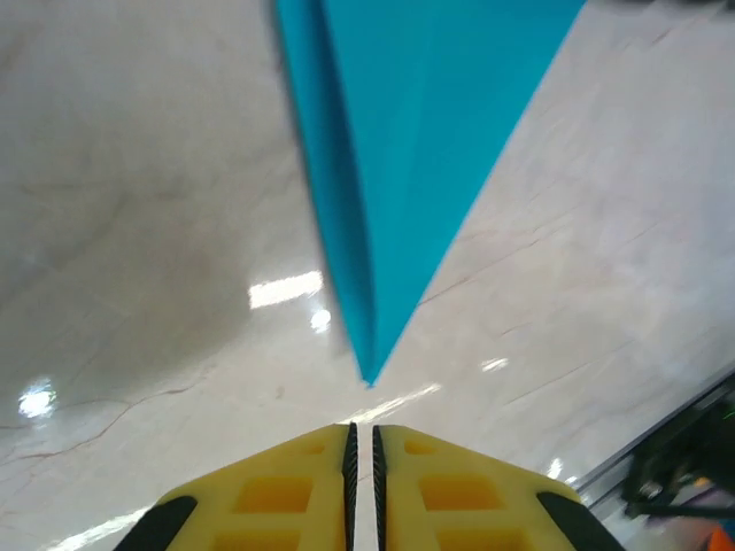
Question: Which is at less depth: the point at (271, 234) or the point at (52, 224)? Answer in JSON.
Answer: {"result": "point at (52, 224)"}

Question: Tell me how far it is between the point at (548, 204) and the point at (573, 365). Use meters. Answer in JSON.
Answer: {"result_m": 0.094}

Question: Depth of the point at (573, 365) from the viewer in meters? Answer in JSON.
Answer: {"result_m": 0.215}

